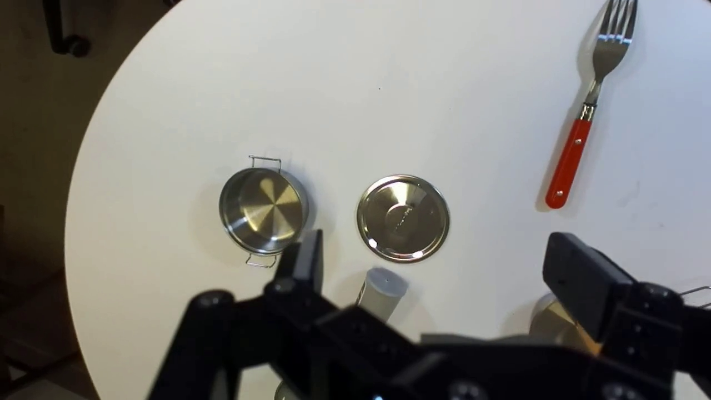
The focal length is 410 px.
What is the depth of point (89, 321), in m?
0.607
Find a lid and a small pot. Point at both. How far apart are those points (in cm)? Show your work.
Lid: at (403, 213), depth ~ 44.0 cm
Small pot: at (263, 196), depth ~ 46.7 cm
Gap in the image plane ~ 15.9 cm
Depth gap = 46.7 - 44.0 = 2.7 cm
Straight-line distance = sqrt(gap in the image plane**2 + depth gap**2) = sqrt(15.9**2 + 2.7**2) = 16.1 cm
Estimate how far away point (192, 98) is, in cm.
47.4
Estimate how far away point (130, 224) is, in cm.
54.1
